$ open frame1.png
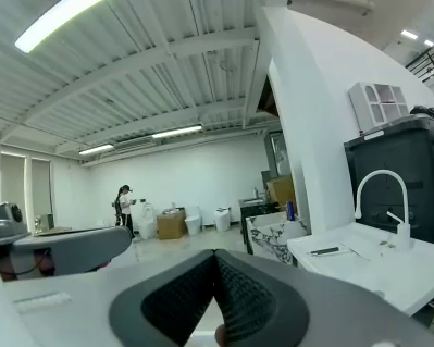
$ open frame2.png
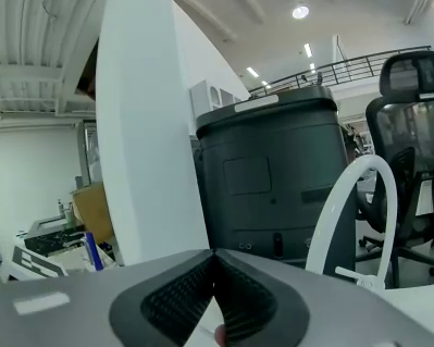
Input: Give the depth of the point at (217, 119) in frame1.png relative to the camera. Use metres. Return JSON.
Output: {"value_m": 3.92}
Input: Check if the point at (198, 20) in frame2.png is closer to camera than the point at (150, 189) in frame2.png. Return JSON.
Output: {"value": false}
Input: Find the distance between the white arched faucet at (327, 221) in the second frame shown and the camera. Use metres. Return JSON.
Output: {"value_m": 0.12}
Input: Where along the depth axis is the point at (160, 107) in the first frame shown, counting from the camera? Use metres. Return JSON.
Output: {"value_m": 3.03}
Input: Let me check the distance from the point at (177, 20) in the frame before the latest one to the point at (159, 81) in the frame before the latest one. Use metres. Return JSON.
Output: {"value_m": 1.12}
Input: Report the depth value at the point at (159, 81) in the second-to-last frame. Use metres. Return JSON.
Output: {"value_m": 2.28}
